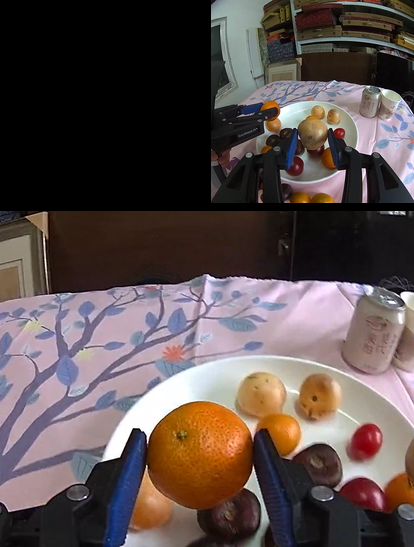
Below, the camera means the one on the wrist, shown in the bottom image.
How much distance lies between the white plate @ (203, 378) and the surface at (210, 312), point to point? 6.5 inches.
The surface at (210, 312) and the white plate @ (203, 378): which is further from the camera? The surface at (210, 312).
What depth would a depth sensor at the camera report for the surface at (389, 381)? 12.4 inches.
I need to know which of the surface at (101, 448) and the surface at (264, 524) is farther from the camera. The surface at (101, 448).
